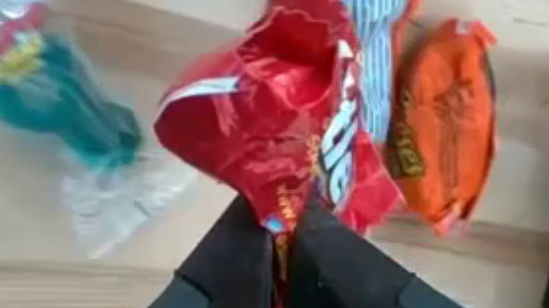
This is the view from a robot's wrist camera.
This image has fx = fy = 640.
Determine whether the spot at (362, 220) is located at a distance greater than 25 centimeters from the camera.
nope

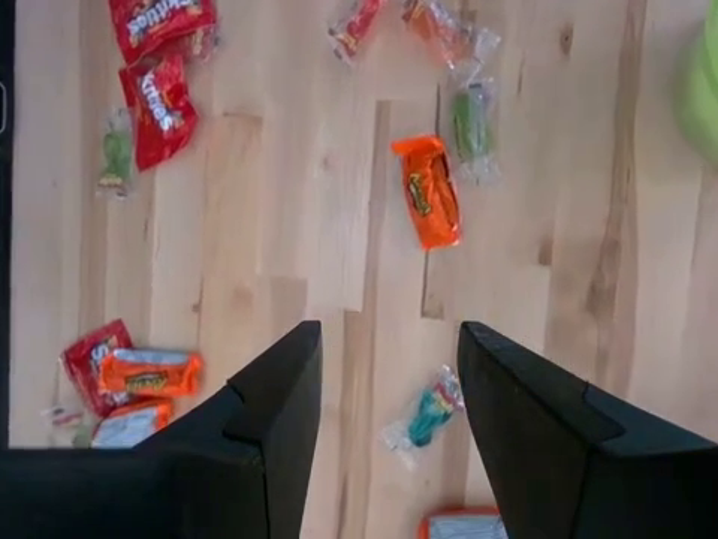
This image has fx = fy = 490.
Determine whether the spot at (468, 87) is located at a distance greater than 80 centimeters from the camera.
nope

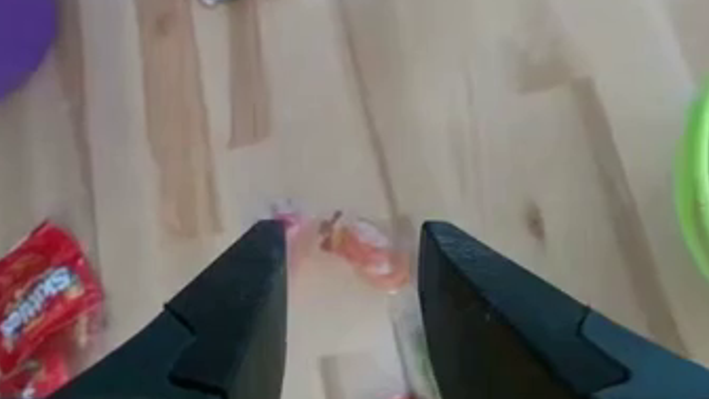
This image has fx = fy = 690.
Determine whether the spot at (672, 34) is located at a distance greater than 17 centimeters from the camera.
yep

